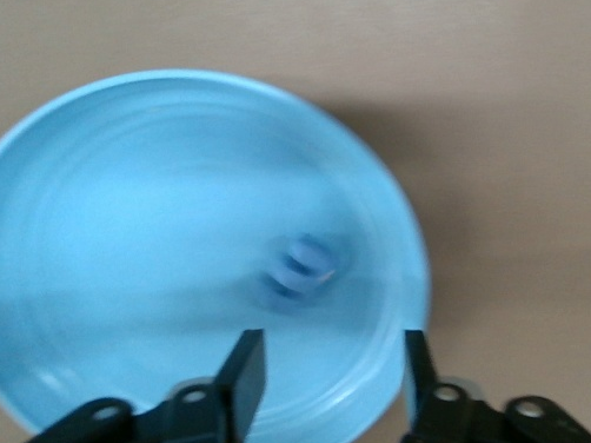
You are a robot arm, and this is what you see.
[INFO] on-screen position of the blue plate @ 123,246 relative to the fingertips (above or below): above
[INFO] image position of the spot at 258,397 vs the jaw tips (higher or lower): lower
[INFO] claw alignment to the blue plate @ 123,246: left 10 centimetres and up 3 centimetres
